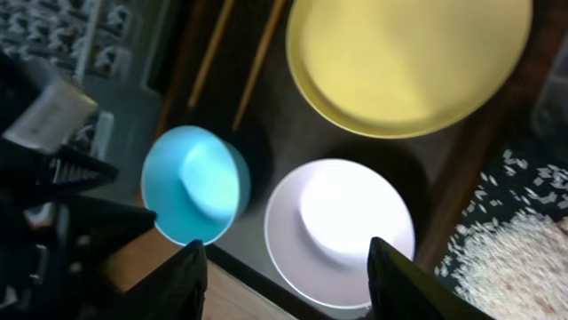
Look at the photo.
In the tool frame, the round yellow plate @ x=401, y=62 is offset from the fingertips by 4 inches right, 2 inches up and 8 inches forward.
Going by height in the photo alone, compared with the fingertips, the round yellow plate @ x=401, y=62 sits higher.
